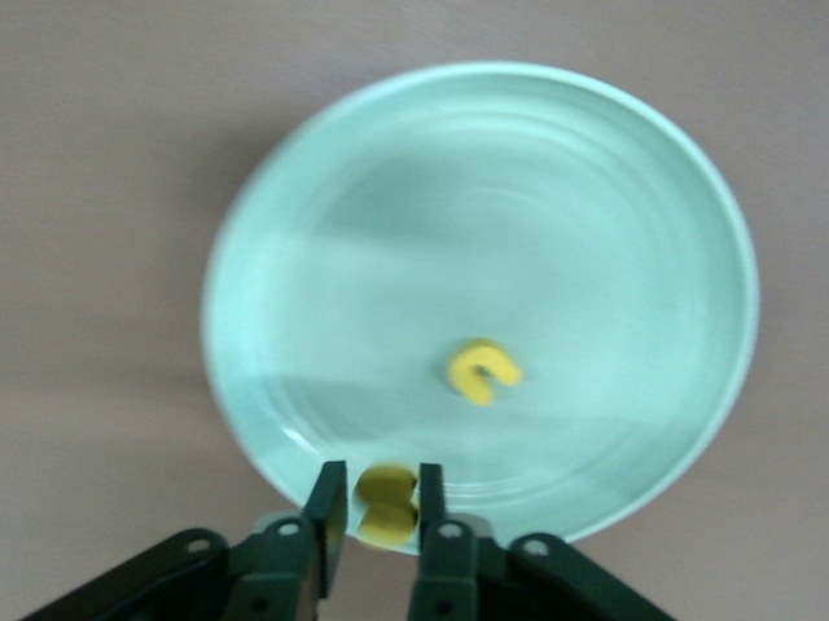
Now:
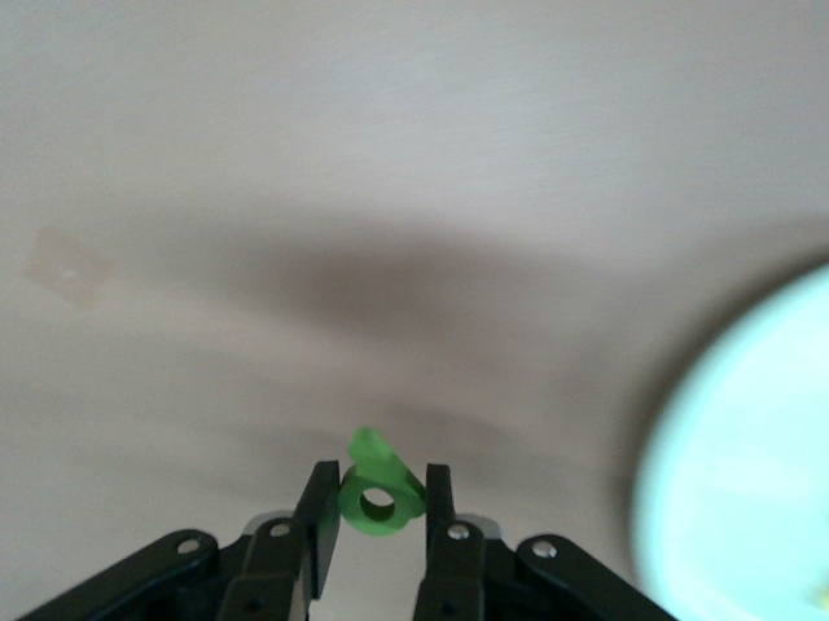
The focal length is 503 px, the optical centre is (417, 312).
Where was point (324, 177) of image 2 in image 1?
out of view
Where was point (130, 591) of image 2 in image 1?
on the gripper
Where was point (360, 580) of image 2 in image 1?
[52, 482]
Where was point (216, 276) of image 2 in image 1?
out of view
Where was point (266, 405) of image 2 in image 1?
out of view
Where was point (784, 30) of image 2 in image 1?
out of view
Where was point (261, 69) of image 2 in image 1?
out of view
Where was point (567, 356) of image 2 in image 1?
[148, 255]
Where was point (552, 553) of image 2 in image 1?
on the gripper
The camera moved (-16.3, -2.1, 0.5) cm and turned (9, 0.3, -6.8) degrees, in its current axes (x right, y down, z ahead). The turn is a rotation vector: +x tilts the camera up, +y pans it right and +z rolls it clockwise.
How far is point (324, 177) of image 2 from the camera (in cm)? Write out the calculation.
In image 1: out of view, so can't triangulate
Estimated depth ≈ 18.2 cm
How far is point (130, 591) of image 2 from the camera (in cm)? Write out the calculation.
In image 1: it moves with the camera, so can't triangulate
Estimated depth ≈ 9.3 cm
